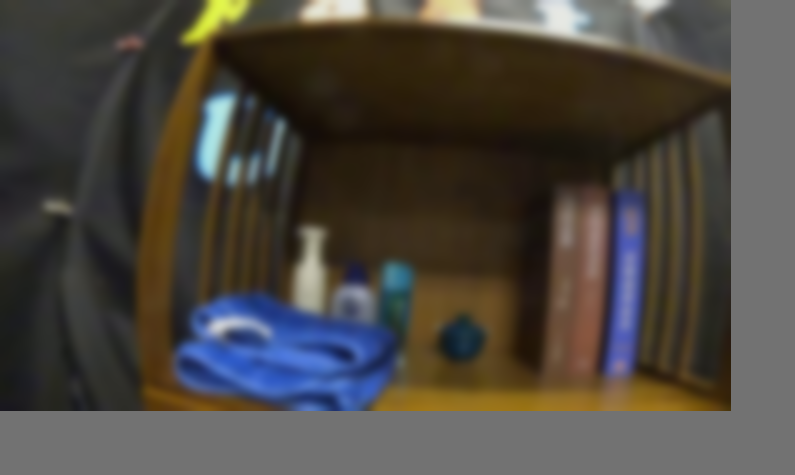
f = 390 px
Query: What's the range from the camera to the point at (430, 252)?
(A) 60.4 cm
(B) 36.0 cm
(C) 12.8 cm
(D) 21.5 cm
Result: (A) 60.4 cm
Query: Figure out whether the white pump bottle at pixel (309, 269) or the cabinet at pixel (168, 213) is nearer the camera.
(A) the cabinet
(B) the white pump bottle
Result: (A) the cabinet
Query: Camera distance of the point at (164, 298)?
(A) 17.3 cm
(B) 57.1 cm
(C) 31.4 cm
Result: (C) 31.4 cm
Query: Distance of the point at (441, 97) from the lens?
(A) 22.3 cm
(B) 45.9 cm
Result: (B) 45.9 cm
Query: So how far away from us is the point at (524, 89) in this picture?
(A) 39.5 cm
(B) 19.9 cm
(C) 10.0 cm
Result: (A) 39.5 cm
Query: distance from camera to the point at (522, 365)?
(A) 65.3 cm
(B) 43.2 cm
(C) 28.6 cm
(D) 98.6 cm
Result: (B) 43.2 cm
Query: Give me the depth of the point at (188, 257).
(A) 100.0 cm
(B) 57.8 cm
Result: (A) 100.0 cm
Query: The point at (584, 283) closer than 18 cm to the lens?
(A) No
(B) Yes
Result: (A) No
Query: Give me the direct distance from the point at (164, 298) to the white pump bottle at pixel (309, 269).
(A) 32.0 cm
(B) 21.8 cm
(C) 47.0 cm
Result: (B) 21.8 cm
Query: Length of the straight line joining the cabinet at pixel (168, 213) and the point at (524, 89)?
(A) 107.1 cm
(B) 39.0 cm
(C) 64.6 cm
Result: (B) 39.0 cm
